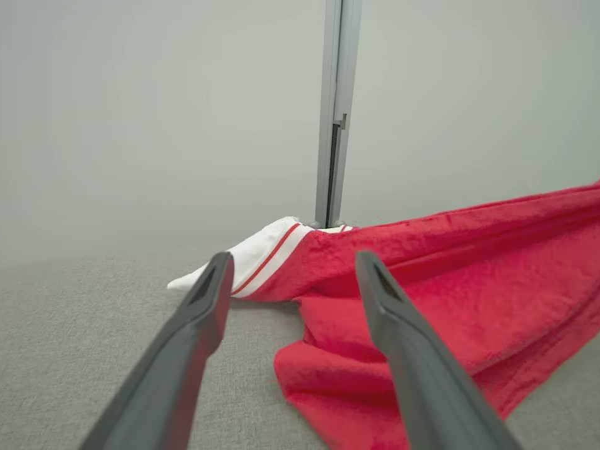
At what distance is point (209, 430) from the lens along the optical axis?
0.186 meters

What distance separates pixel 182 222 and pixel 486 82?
0.771m

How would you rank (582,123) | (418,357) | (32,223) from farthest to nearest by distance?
(582,123), (32,223), (418,357)

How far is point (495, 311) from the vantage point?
0.200 metres

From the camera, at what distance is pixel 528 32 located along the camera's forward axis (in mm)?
661

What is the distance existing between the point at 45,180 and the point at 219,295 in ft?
2.460

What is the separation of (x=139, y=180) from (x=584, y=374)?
0.750 meters

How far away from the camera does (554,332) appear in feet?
0.649

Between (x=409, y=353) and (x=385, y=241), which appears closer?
(x=409, y=353)

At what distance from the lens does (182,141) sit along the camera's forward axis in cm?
64.6

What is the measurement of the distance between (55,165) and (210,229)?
1.101 ft

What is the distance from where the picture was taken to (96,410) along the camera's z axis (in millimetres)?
196

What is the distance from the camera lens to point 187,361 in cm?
6.5

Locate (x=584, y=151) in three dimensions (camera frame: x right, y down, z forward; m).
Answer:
(0.780, -0.203, 0.814)

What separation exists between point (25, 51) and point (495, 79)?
37.17 inches

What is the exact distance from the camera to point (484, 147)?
0.768m

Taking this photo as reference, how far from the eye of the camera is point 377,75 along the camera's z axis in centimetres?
65.7

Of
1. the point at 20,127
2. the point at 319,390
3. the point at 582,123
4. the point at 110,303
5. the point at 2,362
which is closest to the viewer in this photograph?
the point at 319,390

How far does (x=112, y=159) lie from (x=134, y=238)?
188 millimetres

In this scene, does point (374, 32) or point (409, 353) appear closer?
point (409, 353)

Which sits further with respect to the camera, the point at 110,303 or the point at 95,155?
the point at 95,155

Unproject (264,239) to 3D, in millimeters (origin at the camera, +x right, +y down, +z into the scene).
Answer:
(-31, 13, 267)

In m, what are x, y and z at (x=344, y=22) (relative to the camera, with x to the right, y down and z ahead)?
(0.086, -0.395, 0.608)
